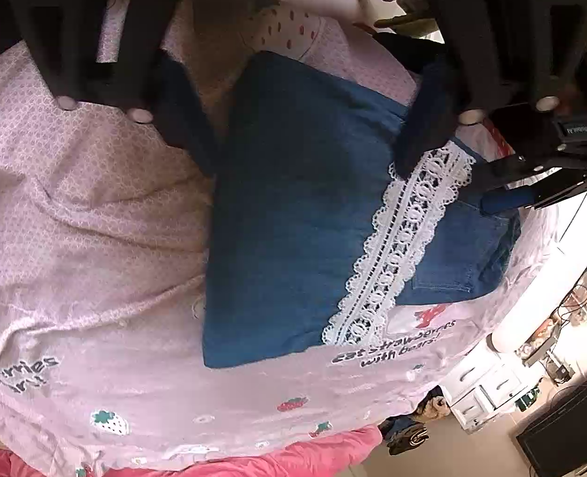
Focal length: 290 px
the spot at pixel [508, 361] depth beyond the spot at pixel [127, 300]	918mm.
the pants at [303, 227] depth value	181mm.
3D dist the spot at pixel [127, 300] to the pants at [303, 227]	133mm.
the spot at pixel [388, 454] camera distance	2230mm.
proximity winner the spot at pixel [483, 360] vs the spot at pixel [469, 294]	The spot at pixel [469, 294].
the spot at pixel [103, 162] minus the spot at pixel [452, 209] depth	-110mm.
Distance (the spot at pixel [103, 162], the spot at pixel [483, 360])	1732mm.
